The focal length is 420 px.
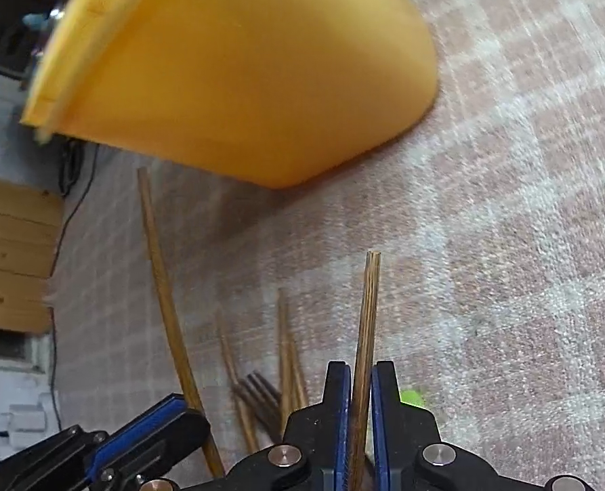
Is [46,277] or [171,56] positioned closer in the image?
[171,56]

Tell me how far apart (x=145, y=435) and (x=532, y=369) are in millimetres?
148

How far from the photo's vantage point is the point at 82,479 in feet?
0.479

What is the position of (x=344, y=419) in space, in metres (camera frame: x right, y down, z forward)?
(0.009, 0.040, 0.090)

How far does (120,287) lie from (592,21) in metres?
0.401

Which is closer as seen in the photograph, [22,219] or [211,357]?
[211,357]

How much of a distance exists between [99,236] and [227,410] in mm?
300

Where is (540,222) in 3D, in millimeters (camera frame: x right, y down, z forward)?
(84, -9, 131)

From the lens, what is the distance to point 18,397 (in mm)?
479

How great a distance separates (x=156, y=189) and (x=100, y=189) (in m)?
0.181

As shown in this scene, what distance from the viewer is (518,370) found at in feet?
0.415

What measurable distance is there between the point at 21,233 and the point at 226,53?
24.74 inches

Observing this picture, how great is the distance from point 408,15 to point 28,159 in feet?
2.281

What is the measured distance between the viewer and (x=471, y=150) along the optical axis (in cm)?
15.6

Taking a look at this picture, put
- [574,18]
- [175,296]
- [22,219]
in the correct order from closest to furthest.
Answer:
[574,18], [175,296], [22,219]

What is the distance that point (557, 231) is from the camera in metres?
0.126

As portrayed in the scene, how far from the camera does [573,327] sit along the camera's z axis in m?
0.116

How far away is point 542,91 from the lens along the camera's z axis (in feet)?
0.453

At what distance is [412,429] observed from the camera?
0.283ft

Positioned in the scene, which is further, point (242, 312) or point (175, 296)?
point (175, 296)

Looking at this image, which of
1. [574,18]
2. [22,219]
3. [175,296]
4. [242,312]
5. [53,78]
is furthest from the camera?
[22,219]

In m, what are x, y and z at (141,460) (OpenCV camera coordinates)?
(-0.065, 0.081, 0.138)

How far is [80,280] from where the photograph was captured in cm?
46.6
